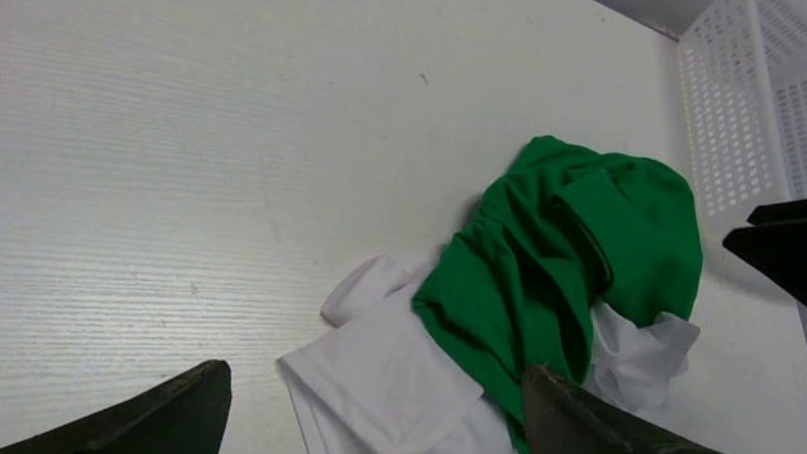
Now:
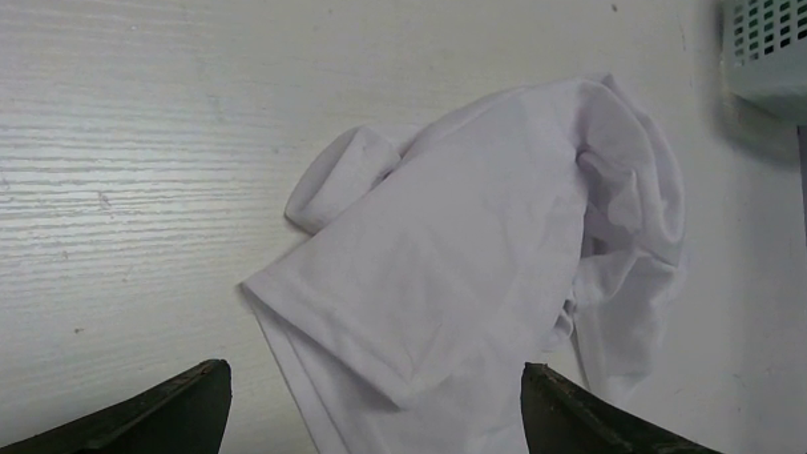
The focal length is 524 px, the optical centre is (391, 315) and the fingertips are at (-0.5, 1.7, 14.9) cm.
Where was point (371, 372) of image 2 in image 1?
[369, 436]
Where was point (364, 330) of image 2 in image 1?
[367, 403]
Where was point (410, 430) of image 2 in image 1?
out of view
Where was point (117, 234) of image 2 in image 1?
[199, 312]
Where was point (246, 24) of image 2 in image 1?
[303, 179]
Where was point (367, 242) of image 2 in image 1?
[377, 335]
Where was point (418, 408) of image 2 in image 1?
out of view
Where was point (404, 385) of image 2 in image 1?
[393, 449]
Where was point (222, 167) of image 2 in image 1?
[276, 271]
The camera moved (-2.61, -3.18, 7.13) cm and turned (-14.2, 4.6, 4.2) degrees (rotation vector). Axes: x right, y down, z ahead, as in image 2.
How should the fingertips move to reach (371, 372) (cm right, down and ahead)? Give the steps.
In image 1: (369, 436)
Lens distortion: small
With the camera's turn undone = (369, 436) rotated by (14.2, -4.6, -4.2) degrees = (332, 307)
Parallax in y = 307 − 372 = -65 px
Pixels from centre = 307 − 315 = -8 px
Depth = (focal length × move down − pixels from centre × move ahead) / parallax = (524 × (-3.18) − (-8) × 7.13) / (-65) = (-1666.32 − (-57.04)) / (-65) = -1609.28 / (-65) = 24.8 cm
Right of the camera = (x − centre x) × depth / focal length = (371 − 391) × 24.8 / 524 = -0.9 cm
Down from the camera = (y − centre y) × depth / focal length = (372 − 315) × 24.8 / 524 = 2.7 cm
Offset = (right, down, depth) − fingertips = (-0.9, 2.7, 24.8) − (-0.5, 1.7, 14.9) = (-0.4, 1.0, 9.9) cm
Between the fingers? no
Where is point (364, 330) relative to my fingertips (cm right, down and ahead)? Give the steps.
In image 1: (367, 403)
Lens distortion: small
With the camera's turn undone = (367, 403) rotated by (14.2, -4.6, -4.2) degrees = (327, 275)
Parallax in y = 275 − 330 = -55 px
Pixels from centre = 275 − 315 = -40 px
Depth = (focal length × move down − pixels from centre × move ahead) / parallax = (524 × (-3.18) − (-40) × 7.13) / (-55) = (-1666.32 − (-285.2)) / (-55) = -1381.12 / (-55) = 25.1 cm
Right of the camera = (x − centre x) × depth / focal length = (364 − 391) × 25.1 / 524 = -1.3 cm
Down from the camera = (y − centre y) × depth / focal length = (330 − 315) × 25.1 / 524 = 0.7 cm
Offset = (right, down, depth) − fingertips = (-1.3, 0.7, 25.1) − (-0.5, 1.7, 14.9) = (-0.8, -1.0, 10.2) cm
Between the fingers? no
